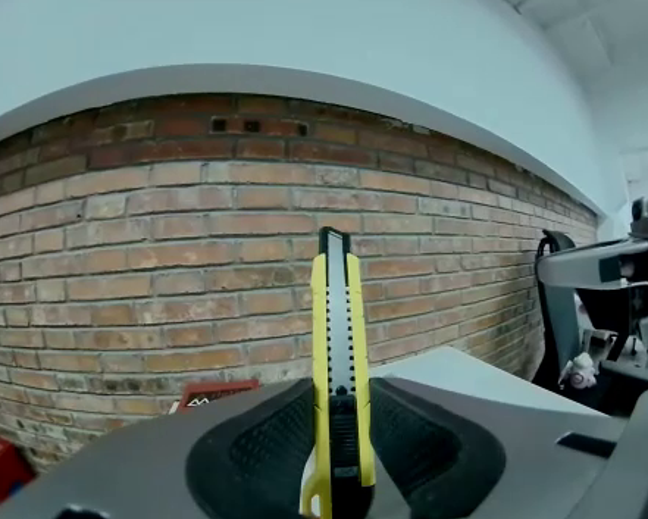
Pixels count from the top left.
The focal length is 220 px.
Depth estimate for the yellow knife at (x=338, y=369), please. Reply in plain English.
Roughly 9.6 cm.
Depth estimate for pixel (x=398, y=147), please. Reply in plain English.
Roughly 56.3 cm.
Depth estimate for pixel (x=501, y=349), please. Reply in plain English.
Roughly 74.2 cm.
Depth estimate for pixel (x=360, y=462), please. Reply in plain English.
Roughly 8.0 cm.
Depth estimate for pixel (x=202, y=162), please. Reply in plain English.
Roughly 42.4 cm.
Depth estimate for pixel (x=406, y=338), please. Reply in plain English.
Roughly 58.1 cm.
